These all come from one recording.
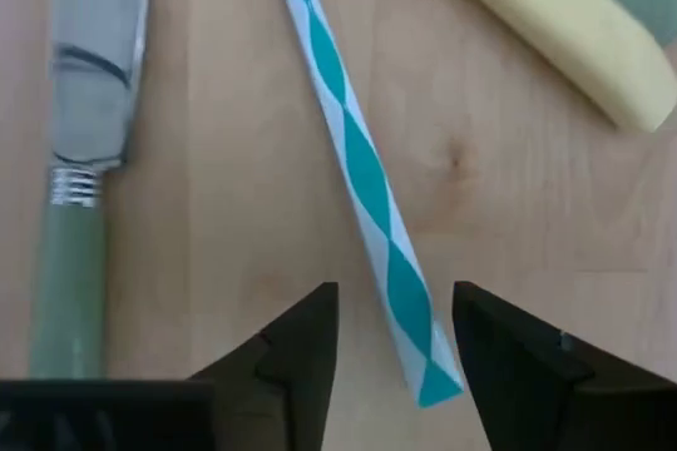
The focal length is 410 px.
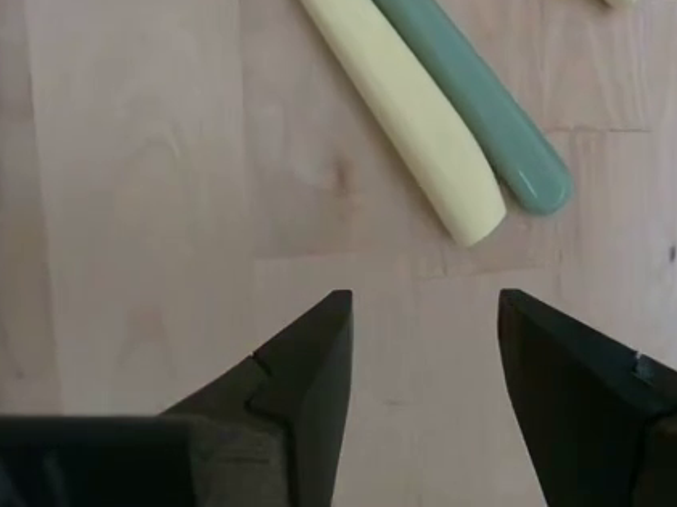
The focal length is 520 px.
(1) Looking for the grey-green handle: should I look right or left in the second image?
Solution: right
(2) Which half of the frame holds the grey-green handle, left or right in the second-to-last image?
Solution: left
